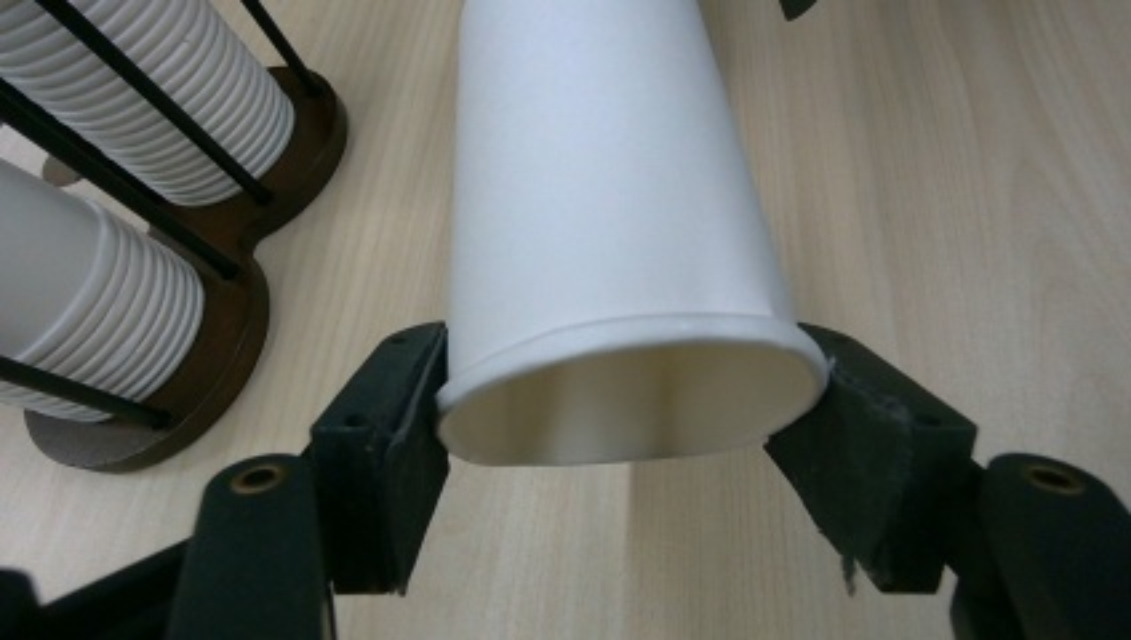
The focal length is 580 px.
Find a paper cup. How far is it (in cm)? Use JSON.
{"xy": [574, 156], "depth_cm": 7.2}
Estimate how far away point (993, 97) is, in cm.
21.1
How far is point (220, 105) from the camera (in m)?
0.23
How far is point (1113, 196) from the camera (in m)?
0.18
